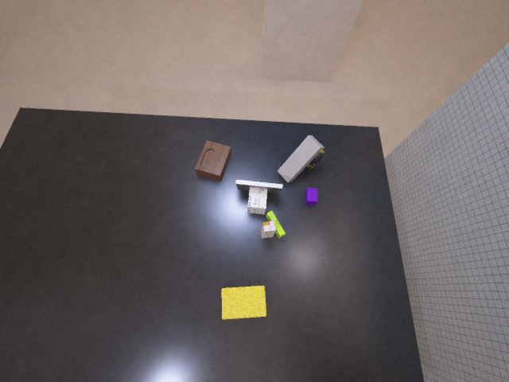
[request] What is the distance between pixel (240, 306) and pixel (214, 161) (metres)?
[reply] 0.369 metres
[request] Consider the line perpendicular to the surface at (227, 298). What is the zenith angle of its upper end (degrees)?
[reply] 0 deg
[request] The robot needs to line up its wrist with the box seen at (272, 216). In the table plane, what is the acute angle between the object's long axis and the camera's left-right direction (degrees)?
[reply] 62 deg
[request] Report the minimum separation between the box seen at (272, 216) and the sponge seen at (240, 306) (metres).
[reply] 0.122 metres
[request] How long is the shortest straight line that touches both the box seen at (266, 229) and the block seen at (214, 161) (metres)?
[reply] 0.174 metres
